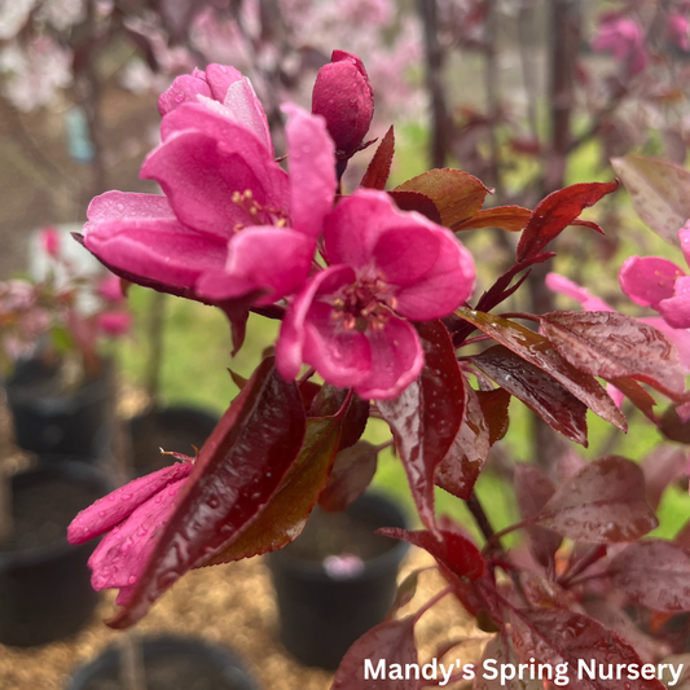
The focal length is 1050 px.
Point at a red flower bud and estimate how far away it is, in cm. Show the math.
Location: (345, 101)
Edge pixels: (339, 51), (348, 157)
Apparent span = √((348 − 339)² + (157 − 51)²) = 106 px
Actual span ≈ 1.9 cm
Depth = focal length × actual span / apparent span = 1050 × 1.9 / 106 = 18.8 cm
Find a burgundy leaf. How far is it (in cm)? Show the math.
Location: (225, 483)
Edge pixels: (127, 625), (293, 385)
Apparent span = √((293 − 127)² + (625 − 385)²) = 292 px
Actual span ≈ 4.7 cm
Depth = focal length × actual span / apparent span = 1050 × 4.7 / 292 = 16.9 cm
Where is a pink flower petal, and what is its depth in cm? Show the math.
Location: (218, 180)
Edge pixels: (146, 159), (288, 201)
Apparent span = √((288 − 146)² + (201 − 159)²) = 148 px
Actual span ≈ 2.5 cm
Depth = focal length × actual span / apparent span = 1050 × 2.5 / 148 = 17.7 cm
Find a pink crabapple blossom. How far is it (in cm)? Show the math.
Location: (219, 197)
Edge pixels: (123, 275), (317, 117)
Apparent span = √((317 − 123)² + (275 − 117)²) = 250 px
Actual span ≈ 4.1 cm
Depth = focal length × actual span / apparent span = 1050 × 4.1 / 250 = 17.2 cm
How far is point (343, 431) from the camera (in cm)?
19.7
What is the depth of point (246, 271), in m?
0.158
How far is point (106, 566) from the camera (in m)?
0.185
